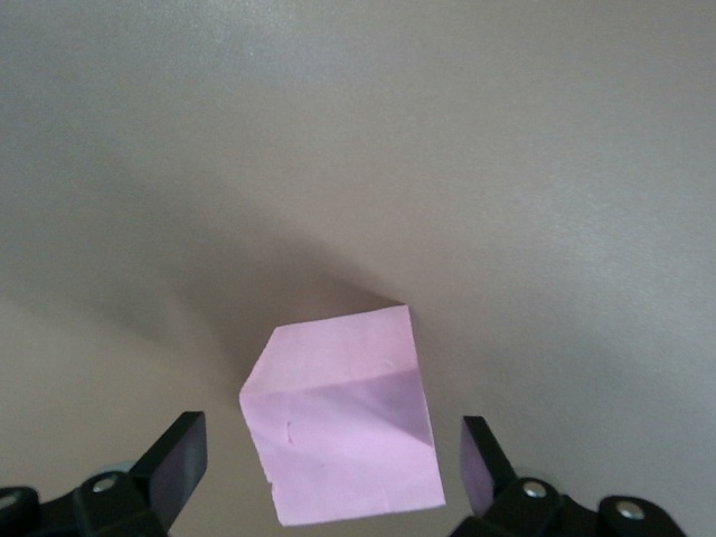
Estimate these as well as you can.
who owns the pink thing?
Can't tell who owns it from the photo.
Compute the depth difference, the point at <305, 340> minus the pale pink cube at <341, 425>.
3.6 cm.
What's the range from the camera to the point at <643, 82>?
16.9 cm.
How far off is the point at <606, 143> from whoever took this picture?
17.5 cm.
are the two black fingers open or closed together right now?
open, spread apart
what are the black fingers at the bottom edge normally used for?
gripping and picking things up
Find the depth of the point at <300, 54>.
16.9 cm.
